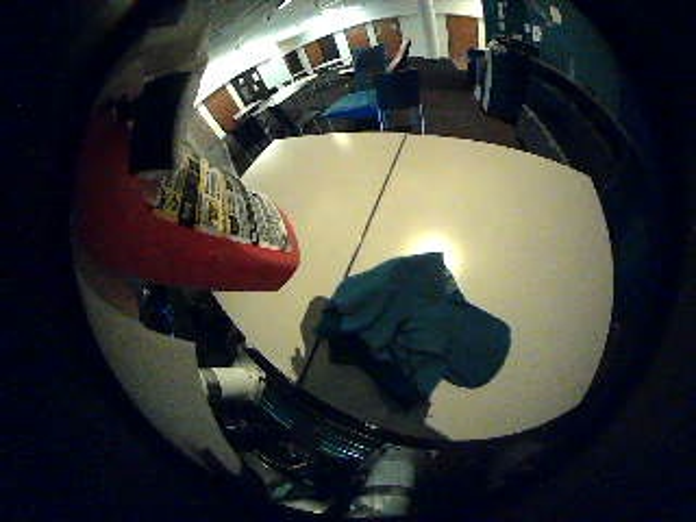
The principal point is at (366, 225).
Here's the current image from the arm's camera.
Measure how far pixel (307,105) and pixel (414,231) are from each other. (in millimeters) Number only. 4177
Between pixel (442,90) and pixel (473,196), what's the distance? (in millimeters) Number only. 4159
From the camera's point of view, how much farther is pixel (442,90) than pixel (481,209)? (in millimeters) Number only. 2564
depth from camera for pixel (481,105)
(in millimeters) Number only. 2238
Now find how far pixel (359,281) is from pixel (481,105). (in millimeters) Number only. 3692
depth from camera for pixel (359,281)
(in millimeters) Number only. 287
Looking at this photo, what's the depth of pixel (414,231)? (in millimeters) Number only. 387
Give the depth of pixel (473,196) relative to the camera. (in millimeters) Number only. 395
